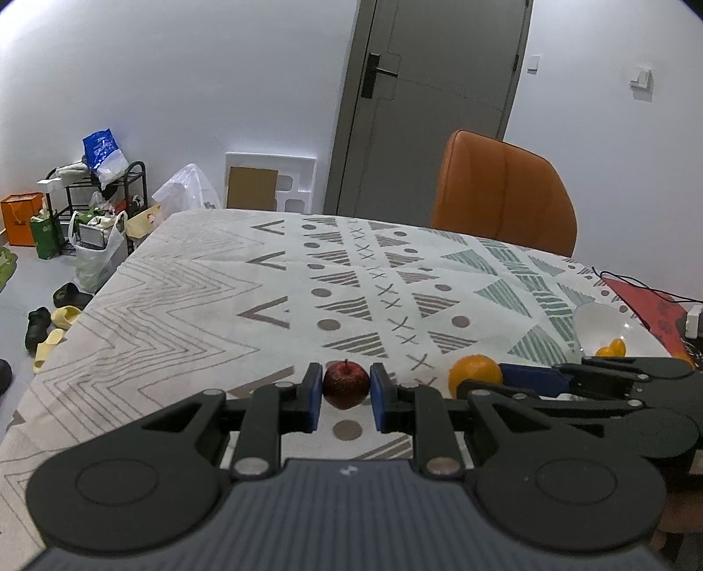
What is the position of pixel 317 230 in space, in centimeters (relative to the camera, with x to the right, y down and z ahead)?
(-4.0, -8.0, 41.1)

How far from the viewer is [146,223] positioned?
1.342m

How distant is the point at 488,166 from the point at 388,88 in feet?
3.157

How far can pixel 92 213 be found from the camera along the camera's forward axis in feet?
3.928

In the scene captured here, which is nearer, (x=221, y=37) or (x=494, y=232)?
(x=494, y=232)

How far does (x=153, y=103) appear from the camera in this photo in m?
1.227

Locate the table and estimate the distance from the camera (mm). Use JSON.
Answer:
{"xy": [219, 307], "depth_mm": 262}

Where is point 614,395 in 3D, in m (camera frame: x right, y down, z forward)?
(0.160, 0.062, 0.140)

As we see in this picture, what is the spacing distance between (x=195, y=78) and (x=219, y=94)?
0.159m

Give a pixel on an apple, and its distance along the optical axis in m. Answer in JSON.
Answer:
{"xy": [345, 385], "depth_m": 0.132}

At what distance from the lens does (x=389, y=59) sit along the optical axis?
1260mm

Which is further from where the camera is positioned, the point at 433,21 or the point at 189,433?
the point at 433,21

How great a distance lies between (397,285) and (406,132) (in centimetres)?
142.9

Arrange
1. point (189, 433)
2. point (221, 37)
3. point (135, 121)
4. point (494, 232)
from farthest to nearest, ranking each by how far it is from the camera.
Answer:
1. point (135, 121)
2. point (221, 37)
3. point (494, 232)
4. point (189, 433)

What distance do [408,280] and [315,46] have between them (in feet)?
4.729

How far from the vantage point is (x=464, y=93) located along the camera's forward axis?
4.492 feet

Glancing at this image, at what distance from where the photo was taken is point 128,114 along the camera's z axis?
1.226 meters

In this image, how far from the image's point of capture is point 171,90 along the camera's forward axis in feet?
3.966

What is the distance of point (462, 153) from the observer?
64.5 cm

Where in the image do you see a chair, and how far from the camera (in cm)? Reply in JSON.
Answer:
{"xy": [503, 193], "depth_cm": 73.8}
